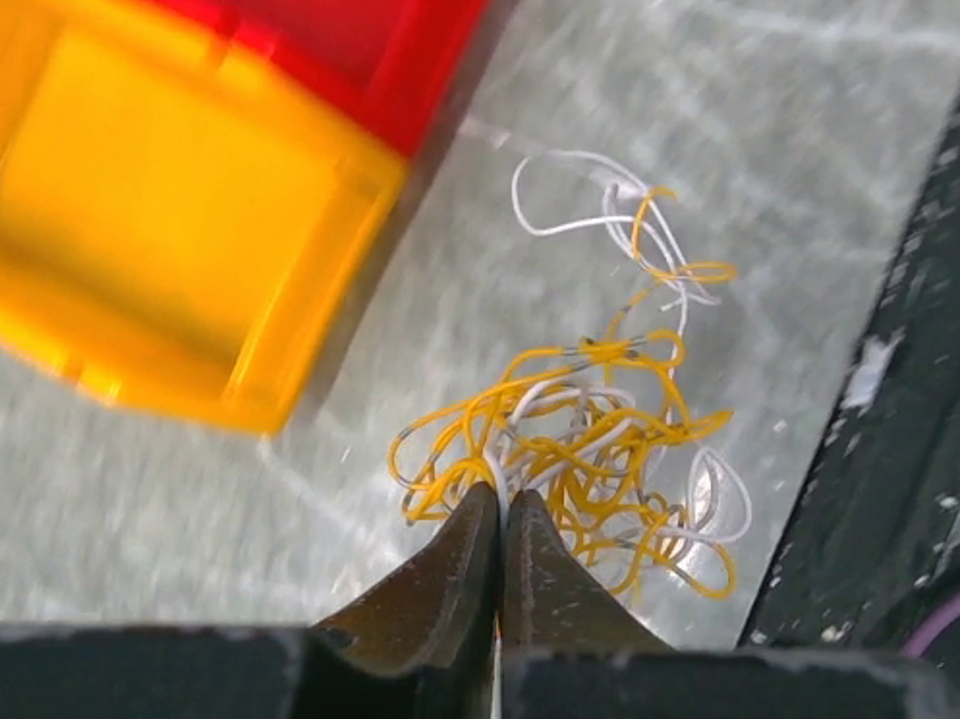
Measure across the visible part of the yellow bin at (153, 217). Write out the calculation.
Actual span ≈ 12.1 cm
Edges: (21, 355), (185, 22)
Apparent span = √((185 − 21)² + (355 − 22)²) = 371 px
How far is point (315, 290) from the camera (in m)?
0.285
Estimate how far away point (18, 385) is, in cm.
33.0
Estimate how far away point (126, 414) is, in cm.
32.9
